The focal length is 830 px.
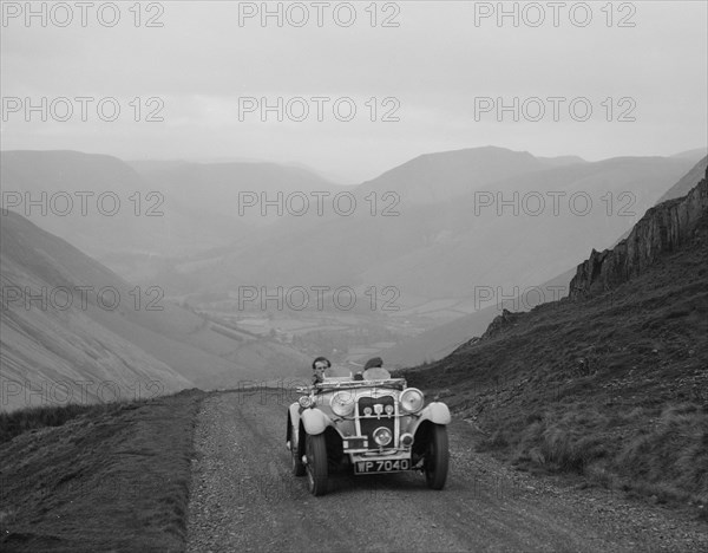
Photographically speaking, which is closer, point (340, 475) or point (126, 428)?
point (340, 475)

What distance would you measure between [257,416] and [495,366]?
1033cm

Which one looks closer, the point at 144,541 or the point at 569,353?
the point at 144,541

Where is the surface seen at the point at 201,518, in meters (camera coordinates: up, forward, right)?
(-4.39, 15.05, -2.78)

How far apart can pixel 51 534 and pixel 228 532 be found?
3.01 meters

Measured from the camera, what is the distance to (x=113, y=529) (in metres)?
13.9

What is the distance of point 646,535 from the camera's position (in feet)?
41.0

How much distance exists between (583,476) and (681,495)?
9.44 ft

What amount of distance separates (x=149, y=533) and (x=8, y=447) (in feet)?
78.2

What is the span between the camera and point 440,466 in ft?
50.5

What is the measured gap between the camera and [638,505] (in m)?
14.4

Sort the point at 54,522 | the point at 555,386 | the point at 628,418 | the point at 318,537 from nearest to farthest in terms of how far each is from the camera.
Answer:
the point at 318,537, the point at 54,522, the point at 628,418, the point at 555,386

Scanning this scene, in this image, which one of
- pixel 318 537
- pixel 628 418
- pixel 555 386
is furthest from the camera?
pixel 555 386

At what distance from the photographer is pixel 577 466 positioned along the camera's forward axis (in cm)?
1766

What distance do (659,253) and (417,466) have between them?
25807 mm

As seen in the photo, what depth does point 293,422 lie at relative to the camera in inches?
716

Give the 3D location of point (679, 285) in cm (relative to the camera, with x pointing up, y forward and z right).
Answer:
(-34, 3131, 1231)

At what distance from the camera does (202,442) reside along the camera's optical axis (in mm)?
24297

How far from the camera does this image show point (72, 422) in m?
34.6

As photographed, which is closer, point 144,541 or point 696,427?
point 144,541

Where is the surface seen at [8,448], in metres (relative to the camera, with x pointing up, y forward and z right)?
(-7.06, 34.00, -14.19)

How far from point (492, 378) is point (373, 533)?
20523mm

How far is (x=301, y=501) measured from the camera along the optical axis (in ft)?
50.5
